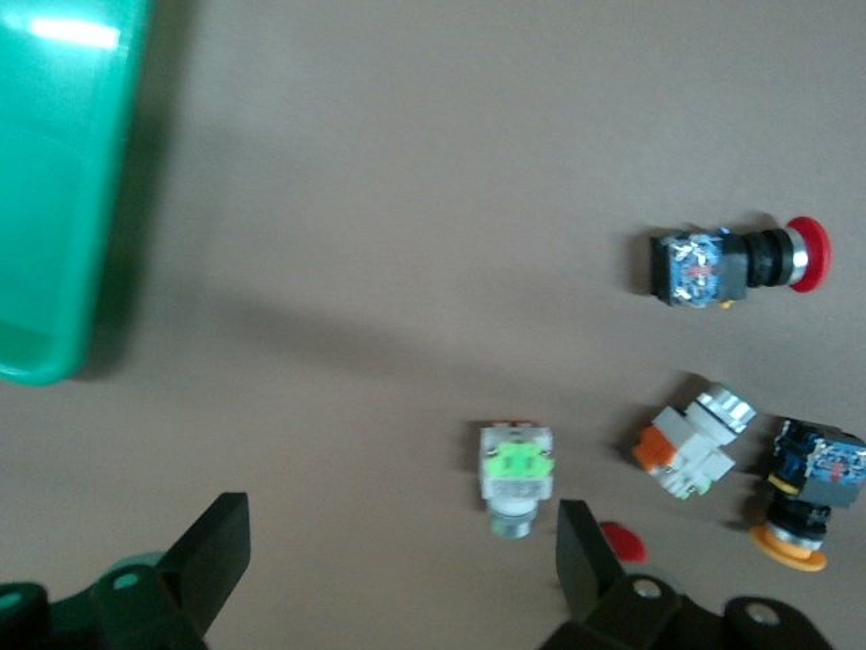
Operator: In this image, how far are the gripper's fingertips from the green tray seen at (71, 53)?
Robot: Looks like 273mm.
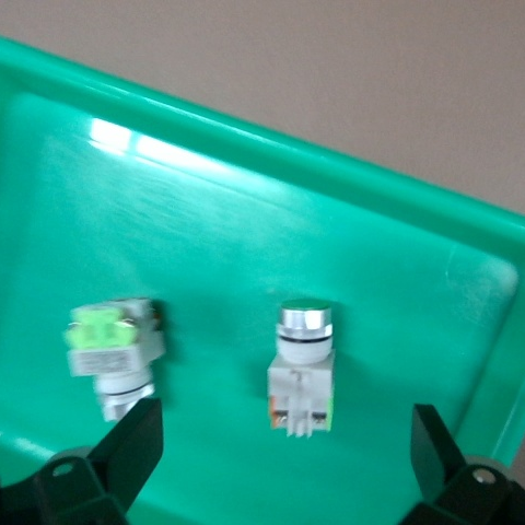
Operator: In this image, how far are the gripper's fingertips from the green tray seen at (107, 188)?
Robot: Looks like 164mm.
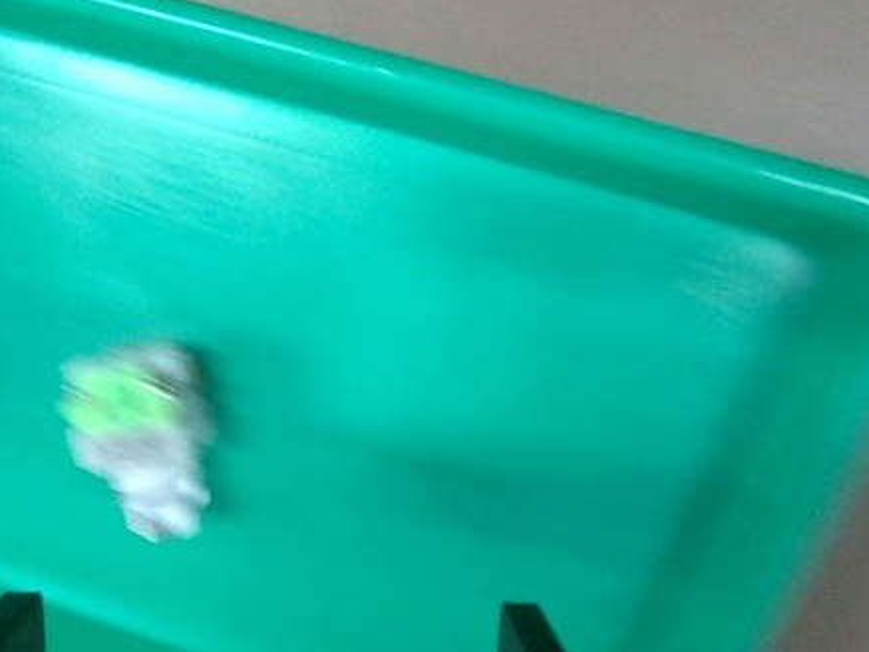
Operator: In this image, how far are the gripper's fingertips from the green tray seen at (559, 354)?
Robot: Looks like 136mm.
